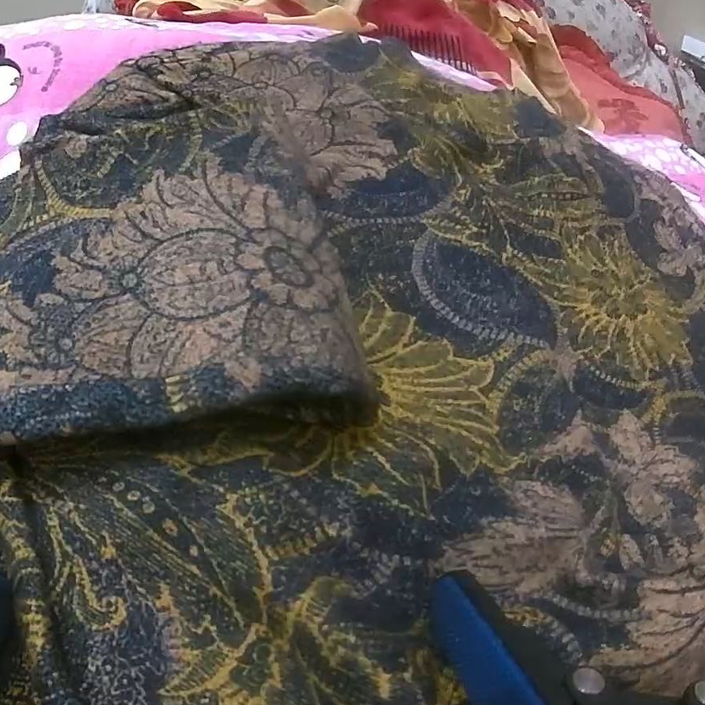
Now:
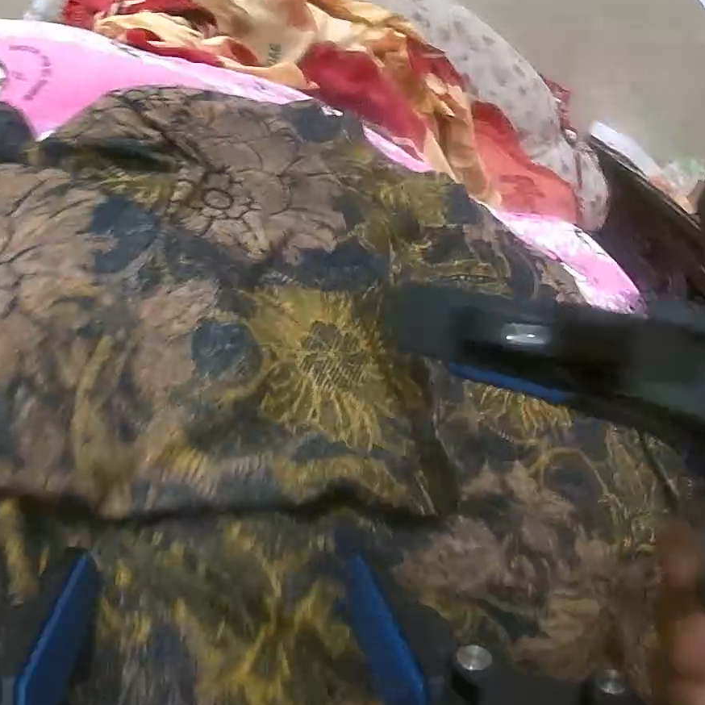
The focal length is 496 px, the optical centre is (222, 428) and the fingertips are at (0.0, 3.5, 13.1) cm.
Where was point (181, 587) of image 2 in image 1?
[168, 569]
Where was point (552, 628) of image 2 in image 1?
[646, 634]
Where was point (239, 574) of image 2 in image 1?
[228, 558]
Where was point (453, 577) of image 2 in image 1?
[512, 574]
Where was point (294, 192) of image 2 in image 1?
[335, 125]
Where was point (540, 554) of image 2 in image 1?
[649, 530]
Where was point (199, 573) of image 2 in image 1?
[191, 553]
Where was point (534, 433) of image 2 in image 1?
[646, 374]
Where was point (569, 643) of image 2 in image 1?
[667, 652]
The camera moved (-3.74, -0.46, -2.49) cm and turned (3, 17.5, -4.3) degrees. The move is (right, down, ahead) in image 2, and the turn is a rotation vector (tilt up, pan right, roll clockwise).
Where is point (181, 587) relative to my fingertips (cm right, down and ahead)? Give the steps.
In image 1: (168, 569)
Lens distortion: small
With the camera's turn undone = (168, 569) rotated by (-3, -17.5, 4.3) degrees = (-11, 601)
Parallax in x = -11 - 181 = -192 px
Pixels from centre = -11 - 222 = -233 px
Depth = (focal length × move right - pixels from centre × move ahead) / parallax = (496 × (-3.74) - (-233) × (-2.49)) / (-192) = (-1855.04 - 580.17) / (-192) = -2435.21 / (-192) = 12.7 cm
Right of the camera = (x - centre x) × depth / focal length = (181 - 222) × 12.7 / 496 = -1.0 cm
Down from the camera = (y - centre y) × depth / focal length = (587 - 428) × 12.7 / 496 = 4.1 cm
From the fingertips = (right, down, depth) - fingertips = (-1.0, 4.1, 12.7) - (0.0, 3.5, 13.1) = (-1.0, 0.6, -0.4) cm
Between the fingers? yes
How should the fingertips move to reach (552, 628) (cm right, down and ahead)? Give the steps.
In image 1: (646, 634)
Lens distortion: too large to triangulate
Estimated depth ≈ 13.1 cm
Right of the camera ≈ 11.2 cm
Down from the camera ≈ 6.8 cm
From the fingertips = (right, down, depth) - fingertips = (11.2, 6.8, 13.1) - (0.0, 3.5, 13.1) = (11.2, 3.3, 0.0) cm
Between the fingers? no
